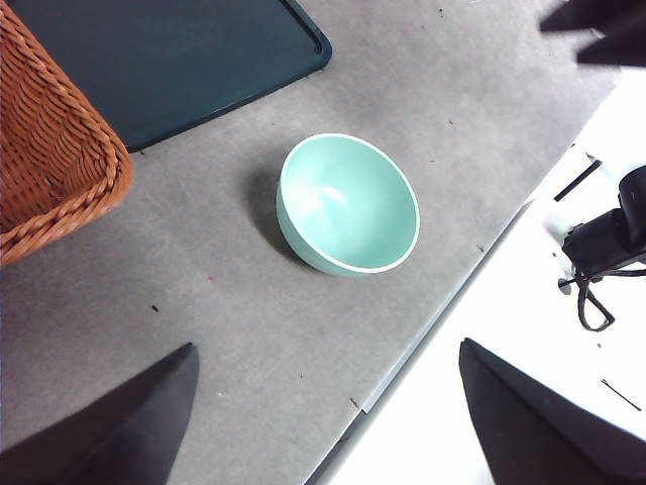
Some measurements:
Measured along the approach axis, the fingertips are short of the wicker basket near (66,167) by 18.1 centimetres.
To center on the wicker basket, the arm must translate left.
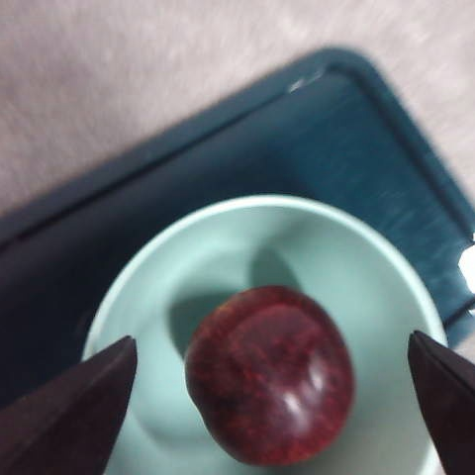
Measured along the approach axis, the fingertips are short of the pale green bowl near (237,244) by 7.8 centimetres.
To center on the pale green bowl, the arm must translate left.
